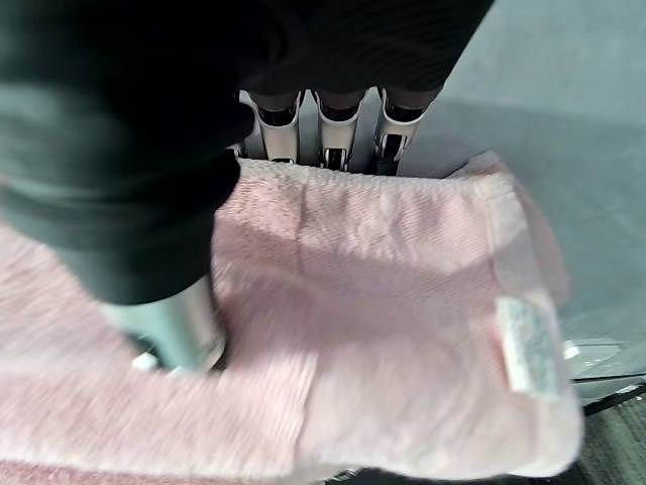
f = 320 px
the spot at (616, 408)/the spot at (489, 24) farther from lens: spot at (616, 408)
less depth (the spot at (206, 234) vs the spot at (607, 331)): spot at (206, 234)
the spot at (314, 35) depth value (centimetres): 7.0
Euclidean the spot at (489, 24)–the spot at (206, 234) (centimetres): 15.4
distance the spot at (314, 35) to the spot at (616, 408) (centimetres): 95.0
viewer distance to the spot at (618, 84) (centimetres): 15.9
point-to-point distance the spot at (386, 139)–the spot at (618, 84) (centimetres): 13.1
